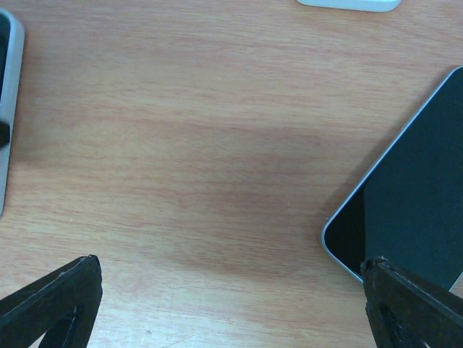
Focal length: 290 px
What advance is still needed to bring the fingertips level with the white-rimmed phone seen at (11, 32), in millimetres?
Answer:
146 mm
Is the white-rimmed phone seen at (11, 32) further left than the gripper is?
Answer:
yes
